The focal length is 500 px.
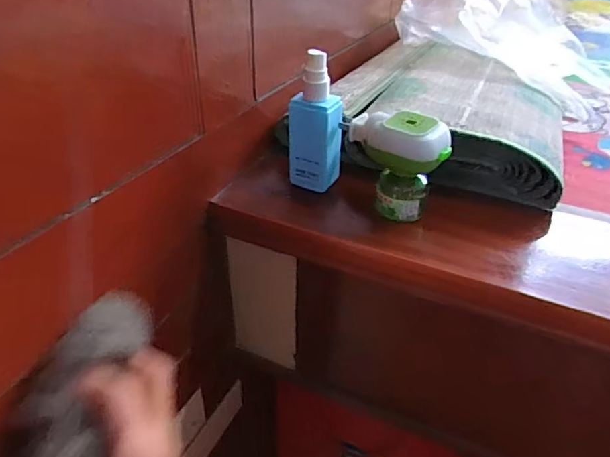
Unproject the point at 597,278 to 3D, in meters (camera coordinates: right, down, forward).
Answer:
(0.211, 0.036, 0.358)

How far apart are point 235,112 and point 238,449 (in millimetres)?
578

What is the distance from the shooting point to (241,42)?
0.417 m

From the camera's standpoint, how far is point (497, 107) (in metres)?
0.510

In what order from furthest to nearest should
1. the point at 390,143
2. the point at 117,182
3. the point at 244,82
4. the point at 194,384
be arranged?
the point at 194,384
the point at 244,82
the point at 390,143
the point at 117,182

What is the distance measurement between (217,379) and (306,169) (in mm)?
254

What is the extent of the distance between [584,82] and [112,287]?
75.0 cm

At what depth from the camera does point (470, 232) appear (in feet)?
1.410

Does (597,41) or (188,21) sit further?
(597,41)

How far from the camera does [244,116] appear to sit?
0.455 m

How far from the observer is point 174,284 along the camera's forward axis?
0.428m

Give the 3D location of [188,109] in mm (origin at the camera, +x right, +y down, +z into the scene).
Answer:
(-88, -91, 375)

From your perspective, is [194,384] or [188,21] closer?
[188,21]

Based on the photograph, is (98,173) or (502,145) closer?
(98,173)

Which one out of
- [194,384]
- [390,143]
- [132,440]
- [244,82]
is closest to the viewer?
[132,440]

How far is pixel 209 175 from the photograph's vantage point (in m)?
0.427

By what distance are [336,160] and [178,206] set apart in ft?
0.478

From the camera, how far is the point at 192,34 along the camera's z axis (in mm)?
356

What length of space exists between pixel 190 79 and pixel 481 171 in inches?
10.18

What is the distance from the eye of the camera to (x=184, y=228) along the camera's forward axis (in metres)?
0.422

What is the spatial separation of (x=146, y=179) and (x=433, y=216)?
0.245 meters

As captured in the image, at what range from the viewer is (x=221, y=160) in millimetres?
434

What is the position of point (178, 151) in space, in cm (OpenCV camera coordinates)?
(-9.8, -5.9, 38.1)
